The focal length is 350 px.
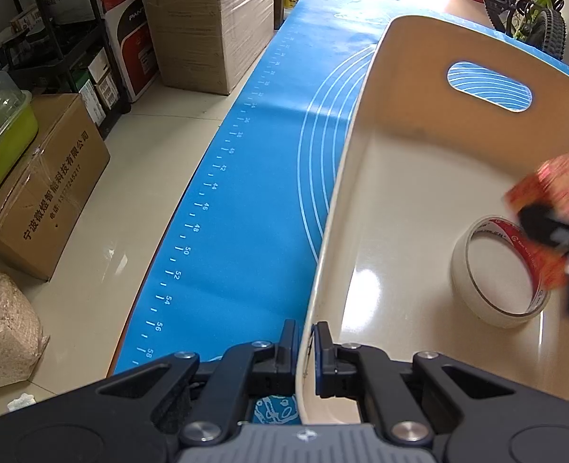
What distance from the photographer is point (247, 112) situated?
13.17 inches

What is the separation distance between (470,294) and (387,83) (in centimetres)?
18.6

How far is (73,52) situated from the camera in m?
0.687

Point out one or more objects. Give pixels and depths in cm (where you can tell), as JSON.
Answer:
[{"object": "cream plastic bin", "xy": [407, 181], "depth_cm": 29.3}, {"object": "black shelf", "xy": [50, 27], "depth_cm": 59.4}, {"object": "box", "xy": [563, 190]}, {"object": "blue mat", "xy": [259, 199], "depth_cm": 28.4}]

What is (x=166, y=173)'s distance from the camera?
34.74 inches

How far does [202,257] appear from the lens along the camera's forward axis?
0.257 m

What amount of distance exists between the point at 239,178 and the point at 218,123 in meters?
0.754

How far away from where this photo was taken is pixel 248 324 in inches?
9.21

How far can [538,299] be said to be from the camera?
22.4 centimetres

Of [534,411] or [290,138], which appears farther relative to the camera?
[290,138]

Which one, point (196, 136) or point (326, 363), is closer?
point (326, 363)

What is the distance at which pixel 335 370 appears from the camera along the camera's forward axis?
0.320 feet

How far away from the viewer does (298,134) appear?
0.320m

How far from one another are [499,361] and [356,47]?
388 mm

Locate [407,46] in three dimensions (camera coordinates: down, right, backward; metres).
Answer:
(-0.153, 0.098, -0.249)

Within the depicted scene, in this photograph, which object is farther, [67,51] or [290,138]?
[67,51]

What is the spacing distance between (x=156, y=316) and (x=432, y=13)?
0.591 metres

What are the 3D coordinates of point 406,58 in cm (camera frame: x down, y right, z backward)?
(-14.7, 10.0, -25.9)
